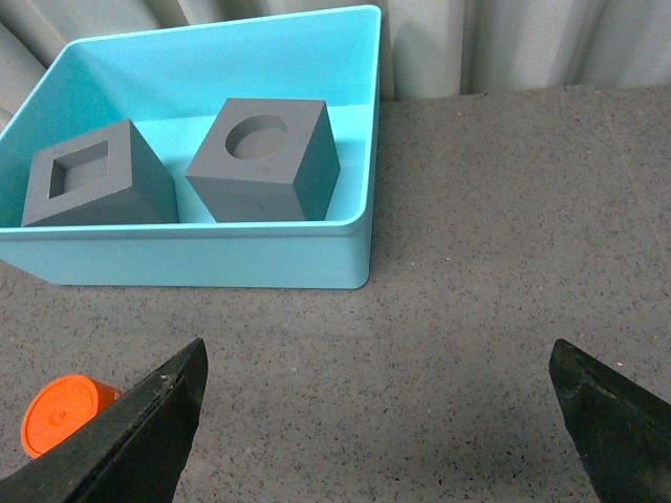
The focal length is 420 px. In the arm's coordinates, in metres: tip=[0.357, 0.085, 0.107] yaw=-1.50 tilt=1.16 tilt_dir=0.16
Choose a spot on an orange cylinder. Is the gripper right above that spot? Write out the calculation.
Orange cylinder: at (63, 411)
Spot straight below the gripper: (411, 477)
Gap right in the image ≈ -0.185 m
Gap up in the image ≈ 0.024 m
Image right, in the arm's axes = (cos(yaw), sin(yaw)) = (cos(-1.50), sin(-1.50)) = (0.071, -0.997)
Image up, in the arm's axes = (-sin(yaw), cos(yaw)) = (0.997, 0.071)
Move = gap right × image right + gap up × image up = -0.185 × (0.071, -0.997) + 0.024 × (0.997, 0.071) = (0.011, 0.186) m
Target = tip + move = (0.357, 0.085) + (0.011, 0.186) = (0.368, 0.271) m
Distance to move = √(0.011² + 0.186²) = 0.186 m
Lined up (within 0.02 m)? 0.186 ≥ 0.02, so no
